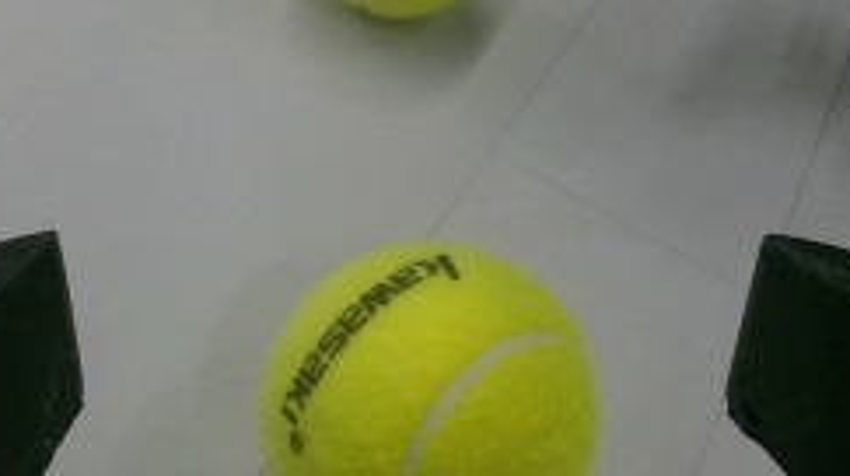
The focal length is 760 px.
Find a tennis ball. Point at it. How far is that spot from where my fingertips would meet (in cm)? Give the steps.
Where the fingertips would meet: at (389, 303), depth ~ 10.8 cm
Tennis ball: at (431, 407), depth ~ 12.5 cm
Ahead = object depth - fingertip depth = 12.5 - 10.8 = 1.7 cm
Right of the fingertips ~ 0.8 cm
Down from the fingertips ~ 1.6 cm
Distance = sqrt(ahead**2 + right**2 + down**2) = sqrt(1.7**2 + 0.8**2 + 1.6**2) = 2.5 cm
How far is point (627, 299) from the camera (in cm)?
21.8
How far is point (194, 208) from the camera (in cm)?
21.3
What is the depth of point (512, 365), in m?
0.13
